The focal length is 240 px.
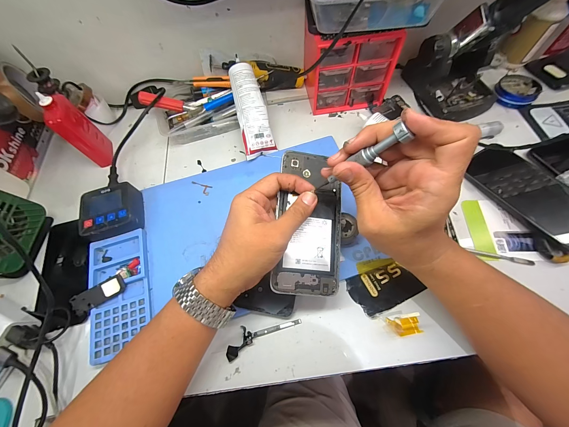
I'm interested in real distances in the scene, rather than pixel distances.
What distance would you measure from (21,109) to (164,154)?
21.0 centimetres

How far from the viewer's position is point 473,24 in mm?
336

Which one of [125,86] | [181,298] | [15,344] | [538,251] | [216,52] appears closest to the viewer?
[181,298]

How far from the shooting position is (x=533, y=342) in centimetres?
21.1

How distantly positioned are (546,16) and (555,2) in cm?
1.7

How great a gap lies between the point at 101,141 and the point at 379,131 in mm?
425

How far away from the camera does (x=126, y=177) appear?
39.5cm

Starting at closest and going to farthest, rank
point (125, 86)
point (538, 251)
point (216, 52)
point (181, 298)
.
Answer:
point (181, 298) → point (538, 251) → point (216, 52) → point (125, 86)

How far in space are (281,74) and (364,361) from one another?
0.45 m

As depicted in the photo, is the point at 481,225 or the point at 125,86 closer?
the point at 481,225

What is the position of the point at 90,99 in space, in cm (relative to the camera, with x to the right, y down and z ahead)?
(-32.1, -19.0, 40.5)

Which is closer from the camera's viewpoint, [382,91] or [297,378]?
[297,378]

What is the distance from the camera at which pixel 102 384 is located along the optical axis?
0.712ft

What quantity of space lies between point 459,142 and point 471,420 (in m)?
0.53

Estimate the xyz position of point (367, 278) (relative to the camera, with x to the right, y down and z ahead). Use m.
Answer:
(0.106, 0.083, 0.310)

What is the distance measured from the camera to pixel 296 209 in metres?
0.25

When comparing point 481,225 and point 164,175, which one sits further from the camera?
point 164,175

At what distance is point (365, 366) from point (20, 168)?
1.859ft

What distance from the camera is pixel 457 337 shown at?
0.27m

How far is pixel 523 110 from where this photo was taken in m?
0.42

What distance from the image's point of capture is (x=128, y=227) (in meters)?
0.32

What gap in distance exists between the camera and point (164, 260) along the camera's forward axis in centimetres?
32.2

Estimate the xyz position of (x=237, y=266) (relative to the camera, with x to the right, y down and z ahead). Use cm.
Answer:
(-4.4, 5.0, 22.8)
